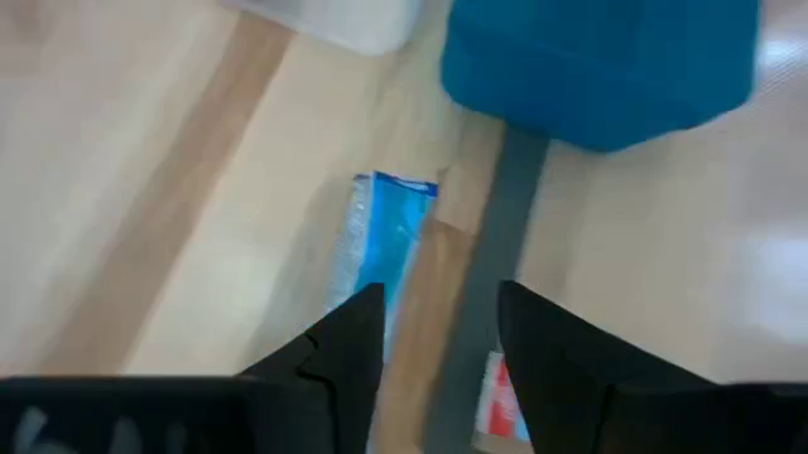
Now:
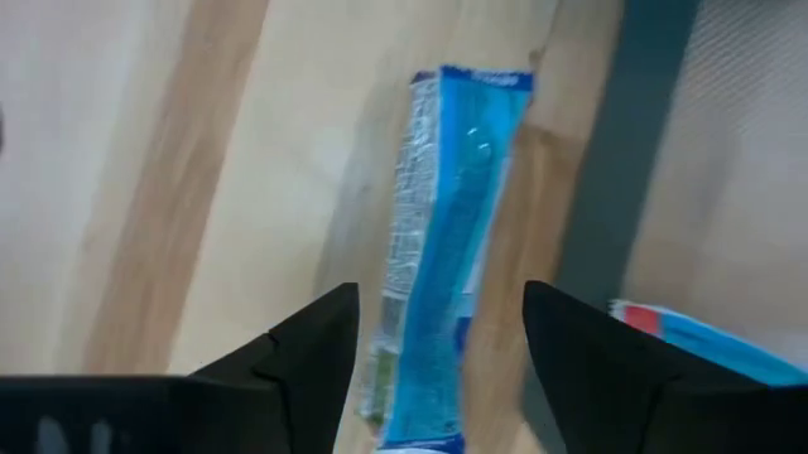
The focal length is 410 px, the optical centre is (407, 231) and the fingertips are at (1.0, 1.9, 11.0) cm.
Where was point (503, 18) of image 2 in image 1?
[420, 145]
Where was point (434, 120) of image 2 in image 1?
[367, 207]
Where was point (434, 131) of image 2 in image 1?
[366, 215]
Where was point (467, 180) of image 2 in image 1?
[388, 253]
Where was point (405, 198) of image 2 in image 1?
[341, 262]
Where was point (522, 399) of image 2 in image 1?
[420, 438]
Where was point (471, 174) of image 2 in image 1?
[391, 249]
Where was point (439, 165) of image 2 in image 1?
[368, 240]
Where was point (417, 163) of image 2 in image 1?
[351, 236]
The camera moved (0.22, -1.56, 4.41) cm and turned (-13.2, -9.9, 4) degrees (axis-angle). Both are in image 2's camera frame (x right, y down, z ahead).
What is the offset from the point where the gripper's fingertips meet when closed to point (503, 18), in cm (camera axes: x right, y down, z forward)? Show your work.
In image 1: (420, 145)
Lens distortion: small
Corrected for the turn = (420, 145) rotated by (13.2, 9.9, -4) degrees = (486, 33)
Disparity in x = 486 - 503 = -17 px
Pixels from centre = 486 - 407 = 79 px
Depth = (focal length * move right - pixels from centre * move ahead) / disparity = (410 * 0.22 - 79 * 4.41) / (-17) = (90.2 - 348.39) / (-17) = -258.19 / (-17) = 15.2 cm
Right of the camera = (x - centre x) * depth / focal length = (503 - 407) * 15.2 / 410 = 3.6 cm
Down from the camera = (y - centre y) * depth / focal length = (18 - 231) * 15.2 / 410 = -7.9 cm
Offset = (right, down, depth) - fingertips = (3.6, -7.9, 15.2) - (1.0, 1.9, 11.0) = (2.6, -9.8, 4.2) cm
If I closed now, would that point be between the fingertips? no
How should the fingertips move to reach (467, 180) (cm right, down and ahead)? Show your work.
In image 1: (388, 253)
Lens distortion: small
Corrected for the turn = (388, 253) rotated by (13.2, 9.9, -4) degrees = (458, 156)
Disparity in y = 156 - 180 = -24 px
Pixels from centre = 156 - 231 = -75 px
Depth = (focal length * move down - pixels from centre * move ahead) / disparity = (410 * (-1.56) - (-75) * 4.41) / (-24) = (-639.6 - (-330.75)) / (-24) = -308.85 / (-24) = 12.9 cm
Right of the camera = (x - centre x) * depth / focal length = (467 - 407) * 12.9 / 410 = 1.9 cm
Down from the camera = (y - centre y) * depth / focal length = (180 - 231) * 12.9 / 410 = -1.6 cm
Offset = (right, down, depth) - fingertips = (1.9, -1.6, 12.9) - (1.0, 1.9, 11.0) = (0.9, -3.5, 1.9) cm
If I closed now, would that point be between the fingertips? no
